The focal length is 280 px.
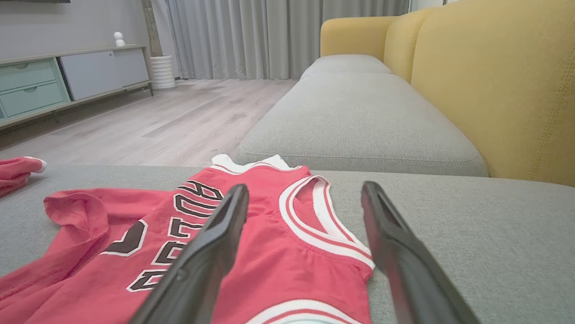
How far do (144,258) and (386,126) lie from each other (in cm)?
56.0

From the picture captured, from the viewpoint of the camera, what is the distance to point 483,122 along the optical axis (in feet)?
2.05

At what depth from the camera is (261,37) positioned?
11.978ft

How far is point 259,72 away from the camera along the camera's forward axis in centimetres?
379.3

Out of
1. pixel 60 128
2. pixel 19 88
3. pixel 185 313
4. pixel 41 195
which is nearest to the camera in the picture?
pixel 185 313

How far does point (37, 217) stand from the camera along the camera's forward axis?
33.7cm

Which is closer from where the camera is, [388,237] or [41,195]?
[388,237]

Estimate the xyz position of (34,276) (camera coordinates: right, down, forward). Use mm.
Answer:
(-202, 92, 223)

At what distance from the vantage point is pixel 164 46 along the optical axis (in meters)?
3.68

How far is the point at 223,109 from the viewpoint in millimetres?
2355

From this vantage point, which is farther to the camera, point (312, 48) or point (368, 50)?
point (312, 48)

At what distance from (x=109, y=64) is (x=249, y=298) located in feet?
9.43

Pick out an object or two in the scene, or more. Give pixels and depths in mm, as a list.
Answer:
- jersey (256,237): 254 mm
- wooden floor (164,123): 2048 mm
- low cabinet (28,90): 1858 mm

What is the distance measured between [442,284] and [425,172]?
1.738 ft

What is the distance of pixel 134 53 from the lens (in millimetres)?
2757

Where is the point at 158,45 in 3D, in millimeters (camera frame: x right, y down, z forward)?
(-1477, -1336, 3279)

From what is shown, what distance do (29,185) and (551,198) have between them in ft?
2.43

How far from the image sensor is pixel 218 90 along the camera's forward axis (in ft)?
10.34
